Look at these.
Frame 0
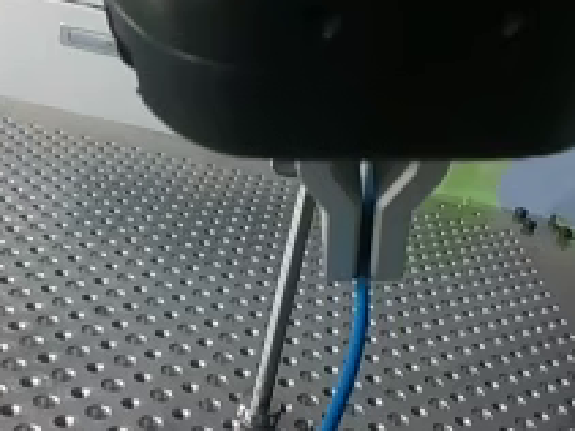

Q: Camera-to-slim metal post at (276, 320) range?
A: That's 31.6 cm.
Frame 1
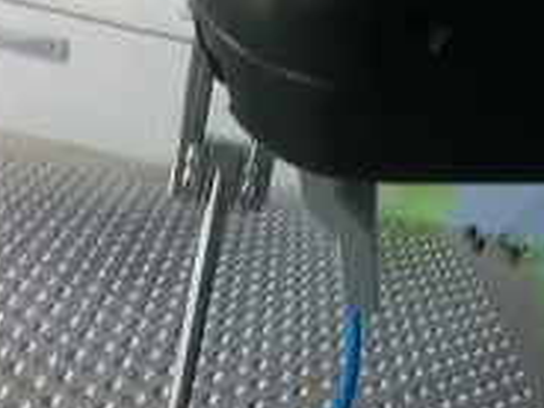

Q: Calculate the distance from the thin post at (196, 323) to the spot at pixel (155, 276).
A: Approximately 18.9 cm.
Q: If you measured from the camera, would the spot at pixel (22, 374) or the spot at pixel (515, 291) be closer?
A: the spot at pixel (22, 374)
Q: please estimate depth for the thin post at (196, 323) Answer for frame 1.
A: Around 32.4 cm.
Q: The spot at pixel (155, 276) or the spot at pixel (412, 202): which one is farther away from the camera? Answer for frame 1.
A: The spot at pixel (412, 202) is the farther one.
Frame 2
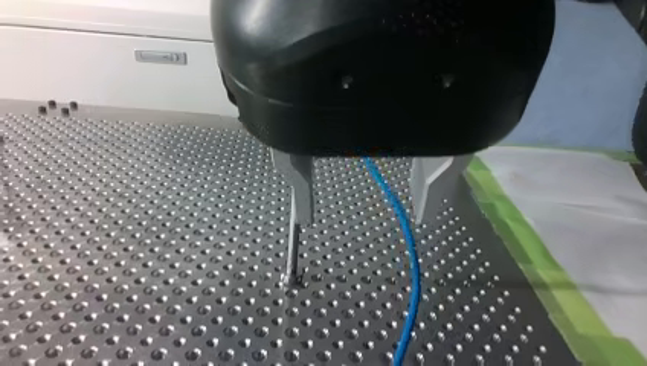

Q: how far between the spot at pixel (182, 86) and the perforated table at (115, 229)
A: Around 81.0 cm, point to point.
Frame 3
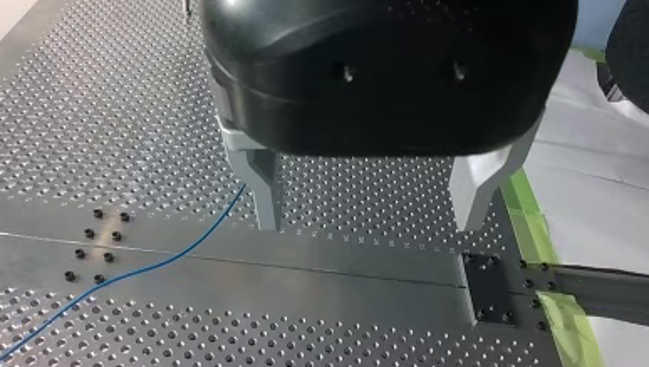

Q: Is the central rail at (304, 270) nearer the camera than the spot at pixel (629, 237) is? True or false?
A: True
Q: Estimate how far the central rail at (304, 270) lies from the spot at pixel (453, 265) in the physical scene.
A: Around 19.0 cm, point to point.
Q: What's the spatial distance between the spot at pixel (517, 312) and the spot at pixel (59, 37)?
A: I'd say 80.9 cm.
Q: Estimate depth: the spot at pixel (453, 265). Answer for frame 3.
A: Around 63.5 cm.
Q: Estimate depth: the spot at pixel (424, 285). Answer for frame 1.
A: The depth is 57.9 cm.
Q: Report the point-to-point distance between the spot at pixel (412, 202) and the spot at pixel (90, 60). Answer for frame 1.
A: I'd say 56.7 cm.
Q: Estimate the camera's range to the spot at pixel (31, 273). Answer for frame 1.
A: Estimated at 48.2 cm.
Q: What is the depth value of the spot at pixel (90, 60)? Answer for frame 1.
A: Roughly 116.6 cm from the viewpoint.
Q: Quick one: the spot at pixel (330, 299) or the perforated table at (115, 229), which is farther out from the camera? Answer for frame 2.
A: The perforated table at (115, 229) is the more distant one.
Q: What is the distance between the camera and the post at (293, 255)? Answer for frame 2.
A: About 34.7 cm from the camera.
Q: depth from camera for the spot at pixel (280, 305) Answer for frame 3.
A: I'd say 55.4 cm.
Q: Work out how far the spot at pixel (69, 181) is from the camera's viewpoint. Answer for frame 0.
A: 54.7 cm, roughly.
